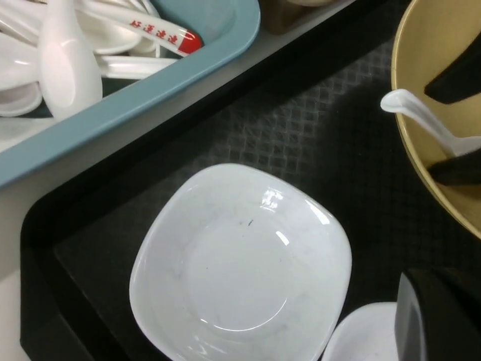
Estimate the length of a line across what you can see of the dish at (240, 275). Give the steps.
Actual span ≈ 13.1 cm
Edge pixels: (135, 262), (350, 262)
Span in the image = 350 - 135 = 215 px
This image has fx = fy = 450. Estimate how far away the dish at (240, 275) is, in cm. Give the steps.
Distance from the camera = focal length × actual span / span in the image = 450 × 13.1 / 215 = 27.4 cm
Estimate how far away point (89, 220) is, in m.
0.289
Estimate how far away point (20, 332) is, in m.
0.259
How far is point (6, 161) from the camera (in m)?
0.205
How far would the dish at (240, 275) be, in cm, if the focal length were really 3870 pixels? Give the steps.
Distance from the camera = focal length × actual span / span in the image = 3870 × 13.1 / 215 = 235.8 cm
